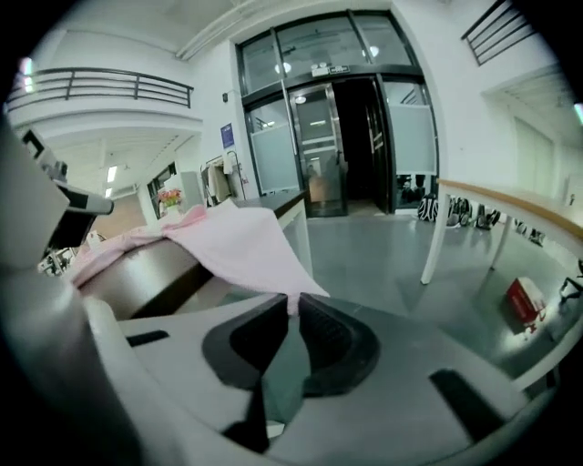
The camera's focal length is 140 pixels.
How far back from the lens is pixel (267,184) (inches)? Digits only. 110.2
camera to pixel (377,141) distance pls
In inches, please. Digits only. 82.0
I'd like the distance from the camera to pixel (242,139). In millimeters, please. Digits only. 2283
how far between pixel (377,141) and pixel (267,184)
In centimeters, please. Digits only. 234.5
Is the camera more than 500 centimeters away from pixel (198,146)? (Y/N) N
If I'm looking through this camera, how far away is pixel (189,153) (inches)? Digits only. 105.5
